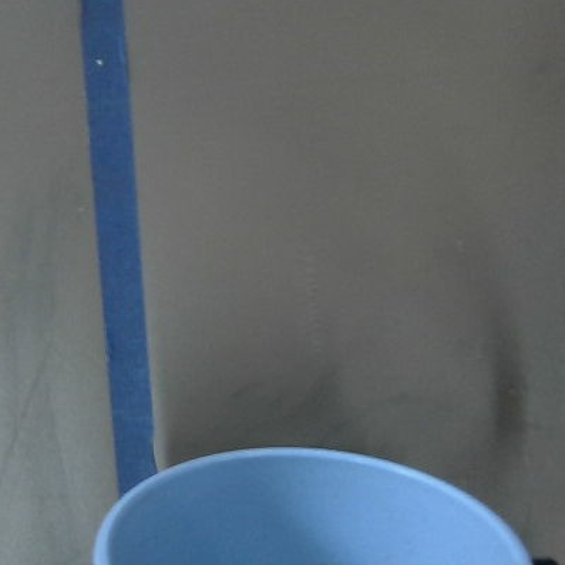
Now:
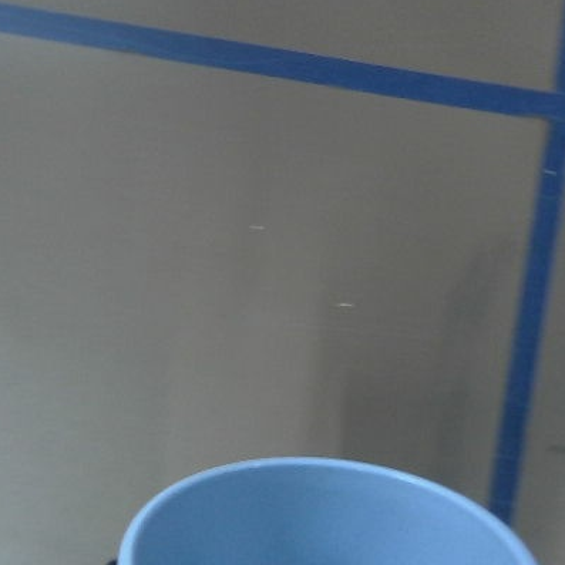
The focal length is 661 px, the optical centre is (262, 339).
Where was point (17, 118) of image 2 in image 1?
out of view
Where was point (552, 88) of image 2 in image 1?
out of view
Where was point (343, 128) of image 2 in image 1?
out of view
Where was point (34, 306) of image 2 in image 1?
out of view
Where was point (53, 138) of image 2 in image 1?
out of view
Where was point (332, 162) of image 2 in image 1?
out of view
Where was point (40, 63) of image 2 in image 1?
out of view
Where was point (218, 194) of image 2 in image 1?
out of view
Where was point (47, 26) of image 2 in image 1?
out of view
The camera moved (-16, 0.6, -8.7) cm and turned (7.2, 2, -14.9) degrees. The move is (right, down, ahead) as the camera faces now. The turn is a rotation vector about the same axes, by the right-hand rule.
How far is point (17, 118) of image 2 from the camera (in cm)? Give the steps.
Match in image 1: out of view, so can't triangulate
Estimated depth ≈ 24.1 cm
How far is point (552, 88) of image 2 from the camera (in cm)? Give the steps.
Match in image 1: out of view, so can't triangulate
Estimated depth ≈ 24.2 cm
